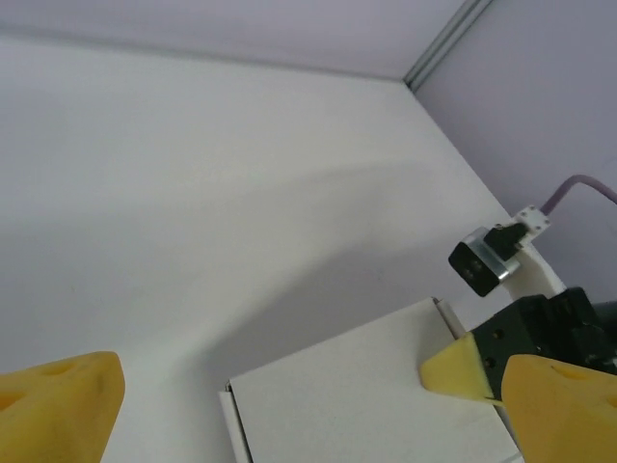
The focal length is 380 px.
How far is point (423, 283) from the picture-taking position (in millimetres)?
436

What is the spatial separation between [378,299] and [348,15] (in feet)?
1.433

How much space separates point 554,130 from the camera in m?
0.620

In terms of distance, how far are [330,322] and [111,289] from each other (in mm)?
180

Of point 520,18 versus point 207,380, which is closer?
point 207,380

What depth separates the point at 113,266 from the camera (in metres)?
0.270

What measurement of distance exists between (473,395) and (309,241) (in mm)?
216

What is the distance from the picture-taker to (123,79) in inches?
14.87

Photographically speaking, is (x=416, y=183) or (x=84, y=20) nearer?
(x=84, y=20)

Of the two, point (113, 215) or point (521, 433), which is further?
point (113, 215)

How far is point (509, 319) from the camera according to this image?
19.8cm

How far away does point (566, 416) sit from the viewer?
2.75 inches

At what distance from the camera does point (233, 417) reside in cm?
22.4

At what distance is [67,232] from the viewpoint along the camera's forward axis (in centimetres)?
26.7

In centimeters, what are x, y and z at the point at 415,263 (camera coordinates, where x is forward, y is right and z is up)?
(44.8, 13.1, -3.8)

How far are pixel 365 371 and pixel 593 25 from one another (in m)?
0.649

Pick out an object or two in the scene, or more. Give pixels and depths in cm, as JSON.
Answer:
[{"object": "box", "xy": [366, 395], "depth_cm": 22.8}]

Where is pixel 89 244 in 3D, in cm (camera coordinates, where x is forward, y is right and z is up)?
(27.0, -15.6, -0.9)
